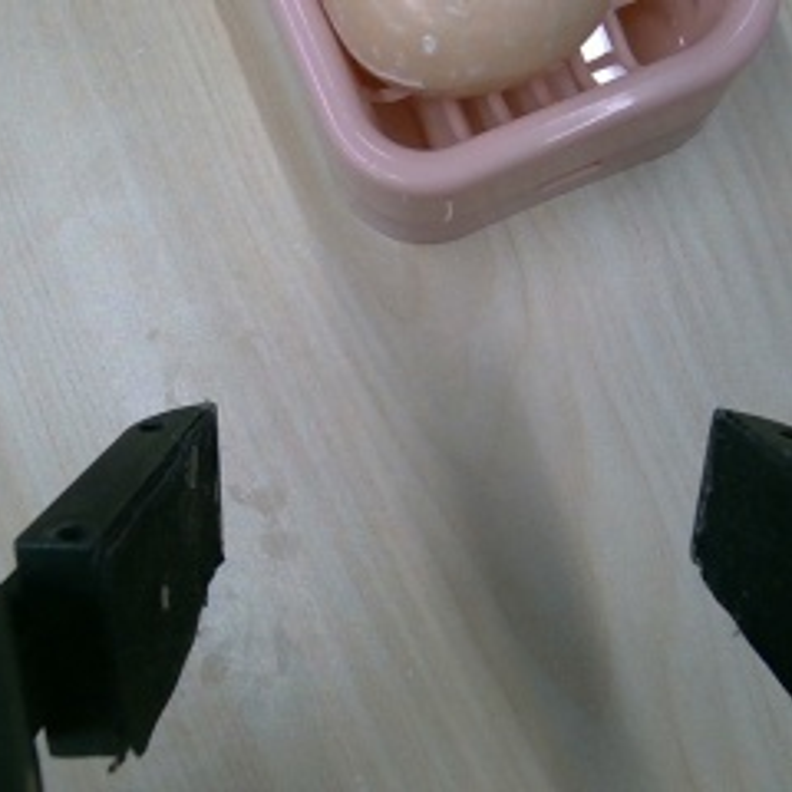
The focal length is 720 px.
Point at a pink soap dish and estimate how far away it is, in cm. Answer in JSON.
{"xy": [443, 163], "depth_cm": 12.5}
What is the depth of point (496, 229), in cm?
15.7
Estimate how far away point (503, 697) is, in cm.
15.9
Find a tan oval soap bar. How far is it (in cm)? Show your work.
Location: (453, 47)
Edge pixels: (348, 47), (575, 47)
Apparent size = 575 - 348 = 227 px
Actual size ≈ 3.9 cm
Distance from the camera = focal length * actual size / apparent size = 720 * 3.9 / 227 = 12.4 cm
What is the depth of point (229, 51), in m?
0.159
